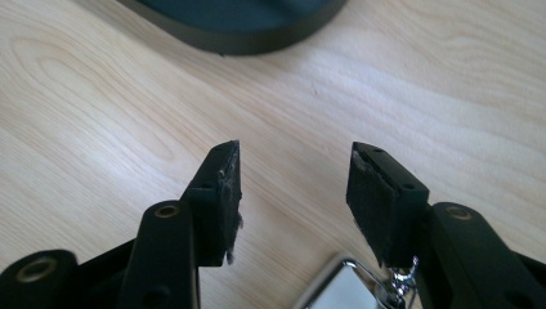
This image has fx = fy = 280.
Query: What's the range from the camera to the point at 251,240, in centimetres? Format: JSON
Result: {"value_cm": 16.1}
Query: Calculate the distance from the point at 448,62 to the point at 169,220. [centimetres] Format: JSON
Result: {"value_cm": 17.8}
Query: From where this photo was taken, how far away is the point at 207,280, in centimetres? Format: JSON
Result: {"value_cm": 16.0}
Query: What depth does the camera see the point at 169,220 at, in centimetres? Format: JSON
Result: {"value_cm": 6.6}
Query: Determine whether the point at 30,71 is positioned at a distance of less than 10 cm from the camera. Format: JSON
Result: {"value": false}
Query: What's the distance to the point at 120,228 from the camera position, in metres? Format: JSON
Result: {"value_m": 0.163}
